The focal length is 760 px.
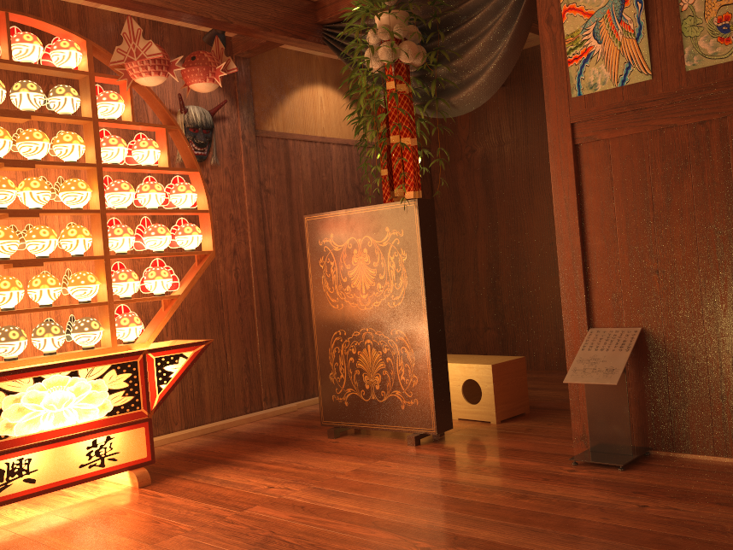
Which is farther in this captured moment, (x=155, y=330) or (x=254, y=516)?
(x=155, y=330)

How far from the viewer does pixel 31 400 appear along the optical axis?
3297 mm

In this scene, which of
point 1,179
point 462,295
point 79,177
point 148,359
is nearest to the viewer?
point 1,179

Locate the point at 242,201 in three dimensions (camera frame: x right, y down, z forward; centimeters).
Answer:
(-82, -49, 507)

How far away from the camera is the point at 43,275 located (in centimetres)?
351

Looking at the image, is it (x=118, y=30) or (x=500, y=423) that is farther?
(x=118, y=30)

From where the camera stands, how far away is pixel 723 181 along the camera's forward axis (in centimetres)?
298

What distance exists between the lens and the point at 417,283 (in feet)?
12.6

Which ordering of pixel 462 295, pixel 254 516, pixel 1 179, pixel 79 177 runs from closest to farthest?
pixel 254 516, pixel 1 179, pixel 79 177, pixel 462 295

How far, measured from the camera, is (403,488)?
313cm

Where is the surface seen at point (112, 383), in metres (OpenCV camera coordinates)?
(-1.16, 0.50, 3.56)

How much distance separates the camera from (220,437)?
4513 millimetres

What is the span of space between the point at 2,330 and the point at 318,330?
1586 mm

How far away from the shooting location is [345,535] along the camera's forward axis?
8.68 feet

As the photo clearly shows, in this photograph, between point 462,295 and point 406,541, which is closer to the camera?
point 406,541

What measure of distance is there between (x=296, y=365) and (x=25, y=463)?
7.47 ft

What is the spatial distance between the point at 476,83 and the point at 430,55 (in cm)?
40

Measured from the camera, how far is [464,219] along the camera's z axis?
634 centimetres

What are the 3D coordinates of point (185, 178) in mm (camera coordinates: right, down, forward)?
(-1120, -598, 4775)

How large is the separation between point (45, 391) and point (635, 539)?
2.46 metres

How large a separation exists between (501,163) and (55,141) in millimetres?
3531

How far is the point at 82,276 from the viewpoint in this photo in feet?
11.9

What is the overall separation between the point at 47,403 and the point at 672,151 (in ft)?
9.44
